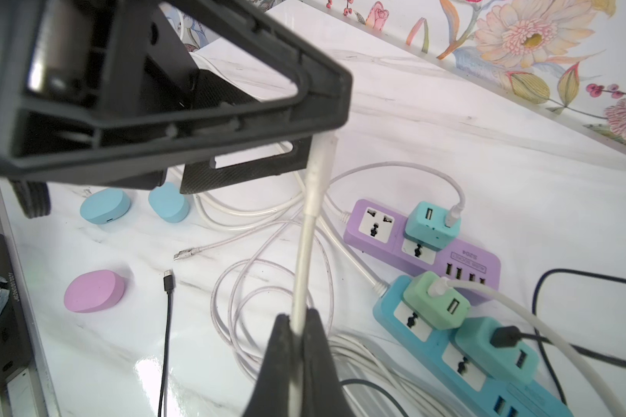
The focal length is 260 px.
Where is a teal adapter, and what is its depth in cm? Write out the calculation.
Position in the image: (427, 230)
Edges: (424, 245), (441, 207)
Size in pixels = sqrt((441 - 424)^2 + (245 - 207)^2) = 42 px
Actual size: about 4.1 cm
Depth = focal length * actual size / size in pixels = 260 * 4.1 / 42 = 25.4 cm
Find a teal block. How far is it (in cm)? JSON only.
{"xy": [442, 310], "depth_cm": 21.6}
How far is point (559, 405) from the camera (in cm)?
21.2
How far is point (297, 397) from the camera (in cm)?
7.0
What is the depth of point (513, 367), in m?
0.196
